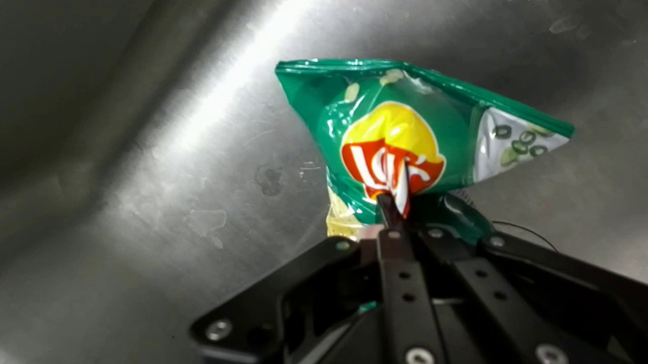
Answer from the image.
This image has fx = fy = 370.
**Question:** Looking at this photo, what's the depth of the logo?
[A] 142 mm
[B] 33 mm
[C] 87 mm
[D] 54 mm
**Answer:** A

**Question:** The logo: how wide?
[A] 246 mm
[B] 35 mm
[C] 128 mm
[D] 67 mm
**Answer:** B

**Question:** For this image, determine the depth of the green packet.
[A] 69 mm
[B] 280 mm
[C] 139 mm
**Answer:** C

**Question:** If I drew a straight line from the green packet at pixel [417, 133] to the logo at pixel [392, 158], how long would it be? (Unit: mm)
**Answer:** 13 mm.

